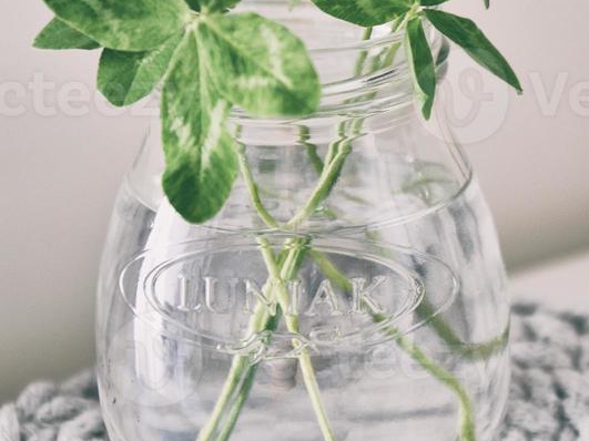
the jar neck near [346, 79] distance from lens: 0.36 m.
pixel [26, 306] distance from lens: 0.46 m.
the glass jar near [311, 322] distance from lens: 0.35 m.
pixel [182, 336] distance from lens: 0.36 m.
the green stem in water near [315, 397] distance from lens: 0.35 m.
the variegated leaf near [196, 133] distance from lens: 0.31 m.
